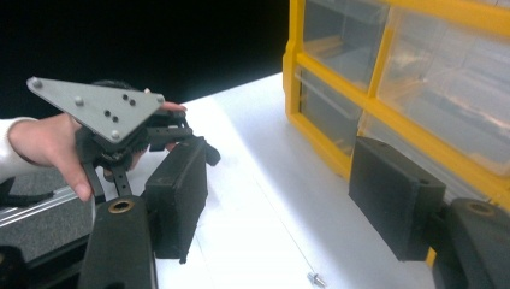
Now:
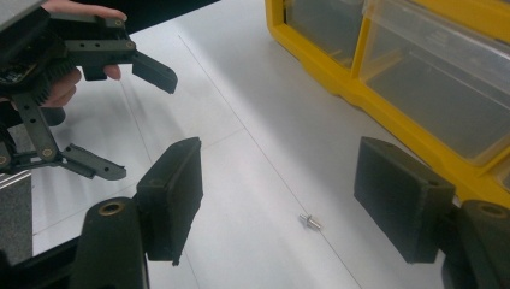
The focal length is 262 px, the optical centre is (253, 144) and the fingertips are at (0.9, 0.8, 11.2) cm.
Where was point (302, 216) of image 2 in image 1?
[310, 274]
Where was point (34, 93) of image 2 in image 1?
[124, 165]
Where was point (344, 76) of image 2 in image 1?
[345, 161]
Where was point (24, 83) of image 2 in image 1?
[121, 159]
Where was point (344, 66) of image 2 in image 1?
[345, 153]
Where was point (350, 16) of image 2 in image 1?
[349, 118]
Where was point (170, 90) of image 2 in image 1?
[214, 166]
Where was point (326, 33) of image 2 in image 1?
[332, 126]
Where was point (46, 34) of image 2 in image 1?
[139, 125]
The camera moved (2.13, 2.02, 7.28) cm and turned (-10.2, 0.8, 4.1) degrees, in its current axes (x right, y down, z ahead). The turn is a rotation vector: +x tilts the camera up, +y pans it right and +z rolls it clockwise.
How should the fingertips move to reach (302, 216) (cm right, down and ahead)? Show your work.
Match in image 1: (310, 274)
Lens distortion: small
Without the rotation = (310, 274) rotated by (10.2, -0.8, -4.1) degrees = (309, 216)
Disparity in x = 309 − 302 = 7 px, too small to triangulate
Estimated depth ≈ 19.4 cm
Right of the camera = (x − centre x) × depth / focal length = (302 − 253) × 19.4 / 262 = 3.6 cm
Down from the camera = (y − centre y) × depth / focal length = (216 − 144) × 19.4 / 262 = 5.3 cm
Offset = (right, down, depth) − fingertips = (3.6, 5.3, 19.4) − (0.9, 0.8, 11.2) = (2.7, 4.5, 8.2) cm
Between the fingers? no
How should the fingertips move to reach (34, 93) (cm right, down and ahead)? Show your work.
Match in image 1: (124, 165)
Lens distortion: small
Without the rotation = (124, 165) rotated by (10.2, -0.8, -4.1) degrees = (120, 128)
Disparity in x = 120 − 34 = 86 px
Pixels from centre = 120 − 253 = -133 px
Depth = (focal length × move right − pixels from centre × move ahead) / disparity = (262 × 2.13 − (-133) × 7.28) / 86 = (558.06 − (-968.24)) / 86 = 1526.3 / 86 = 17.7 cm
Right of the camera ≈ -15.0 cm
Down from the camera ≈ -3.5 cm
Offset = (right, down, depth) − fingertips = (-15.0, -3.5, 17.7) − (0.9, 0.8, 11.2) = (-15.9, -4.3, 6.5) cm
Between the fingers? no
